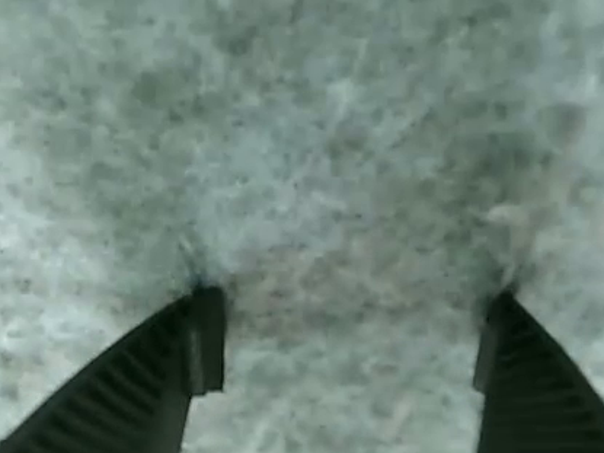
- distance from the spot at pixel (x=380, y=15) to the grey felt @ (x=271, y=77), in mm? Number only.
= 19
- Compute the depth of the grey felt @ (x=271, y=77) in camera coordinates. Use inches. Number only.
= 4.2
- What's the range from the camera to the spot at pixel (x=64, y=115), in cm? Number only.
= 10.7
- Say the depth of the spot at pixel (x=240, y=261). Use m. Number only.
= 0.125
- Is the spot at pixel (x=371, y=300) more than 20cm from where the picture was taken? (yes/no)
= no
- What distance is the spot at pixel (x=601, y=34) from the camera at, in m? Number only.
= 0.104
